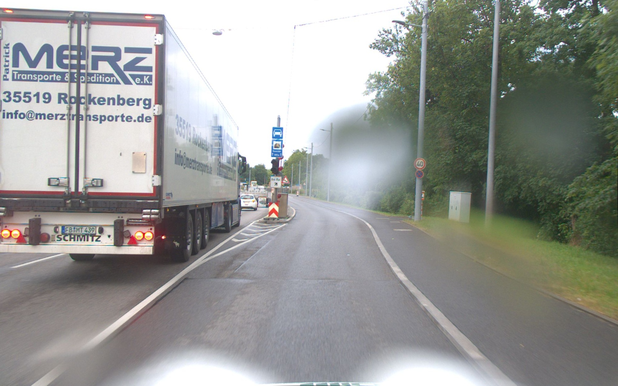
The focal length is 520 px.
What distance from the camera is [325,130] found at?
2996 inches

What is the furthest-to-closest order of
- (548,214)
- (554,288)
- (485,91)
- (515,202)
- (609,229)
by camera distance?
(485,91), (515,202), (548,214), (609,229), (554,288)

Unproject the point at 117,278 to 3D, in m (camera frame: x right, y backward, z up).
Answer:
(-3.43, -9.07, -1.47)

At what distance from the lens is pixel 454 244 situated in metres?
15.1

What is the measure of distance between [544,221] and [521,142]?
3929 millimetres

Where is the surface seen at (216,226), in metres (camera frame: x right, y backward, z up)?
(-2.81, -14.92, -1.01)

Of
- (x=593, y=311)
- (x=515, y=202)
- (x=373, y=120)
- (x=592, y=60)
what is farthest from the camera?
(x=373, y=120)

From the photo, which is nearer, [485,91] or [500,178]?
[500,178]

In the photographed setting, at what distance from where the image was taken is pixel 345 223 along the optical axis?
85.7ft

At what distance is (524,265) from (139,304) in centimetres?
756

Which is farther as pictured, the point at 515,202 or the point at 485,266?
the point at 515,202

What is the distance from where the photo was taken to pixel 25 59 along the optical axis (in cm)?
722

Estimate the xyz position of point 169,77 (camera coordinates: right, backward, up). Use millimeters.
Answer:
(-2303, -8274, 1715)

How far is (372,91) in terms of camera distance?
185ft

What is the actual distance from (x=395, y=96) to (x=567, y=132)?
891 inches

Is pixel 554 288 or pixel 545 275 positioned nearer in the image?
pixel 554 288

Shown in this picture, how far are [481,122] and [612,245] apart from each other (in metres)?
14.4

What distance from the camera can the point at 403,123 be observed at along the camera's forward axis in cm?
5663

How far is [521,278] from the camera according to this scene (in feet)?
29.4

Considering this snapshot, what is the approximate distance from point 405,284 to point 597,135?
17.7 m

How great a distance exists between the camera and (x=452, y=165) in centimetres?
2973

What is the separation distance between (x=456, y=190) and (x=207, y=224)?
24.8 meters

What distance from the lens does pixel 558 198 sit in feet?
79.0
